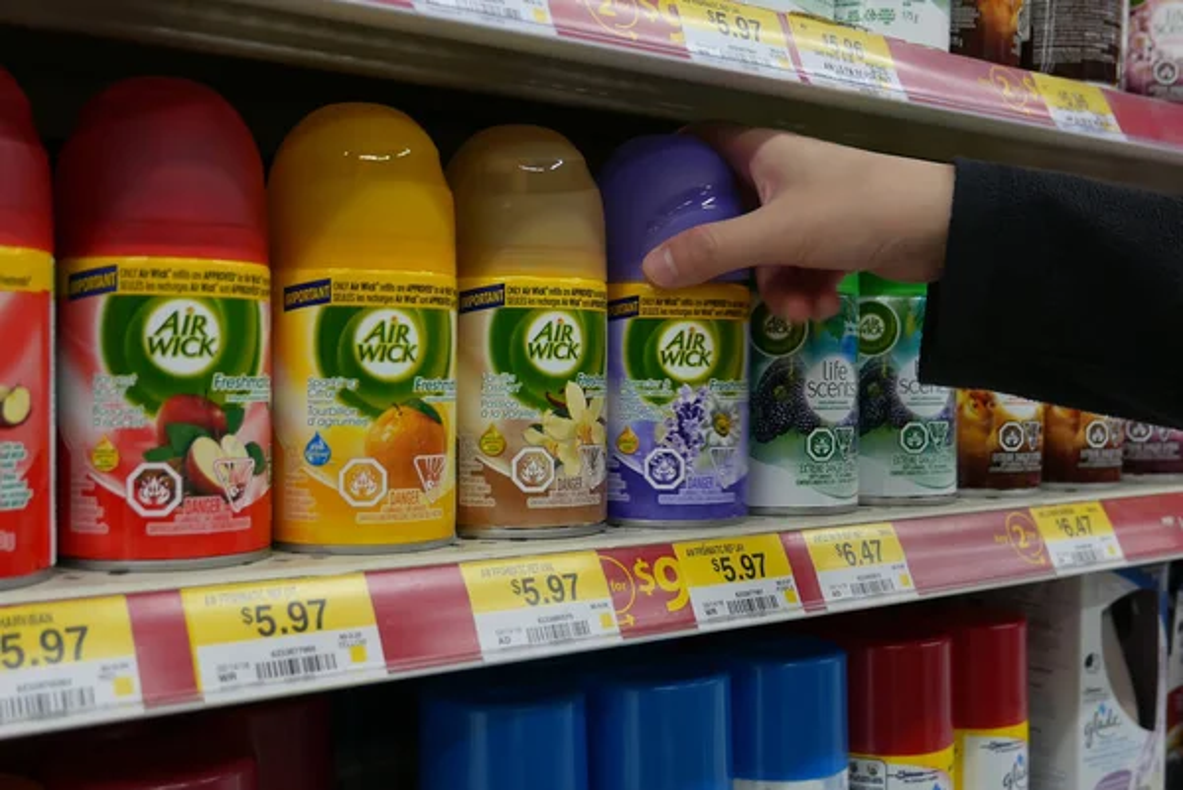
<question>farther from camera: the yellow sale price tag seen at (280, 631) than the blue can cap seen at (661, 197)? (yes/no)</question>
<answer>No.</answer>
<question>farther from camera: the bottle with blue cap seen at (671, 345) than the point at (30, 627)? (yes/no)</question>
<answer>Yes.</answer>
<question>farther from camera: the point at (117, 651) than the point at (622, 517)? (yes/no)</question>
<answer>No.</answer>
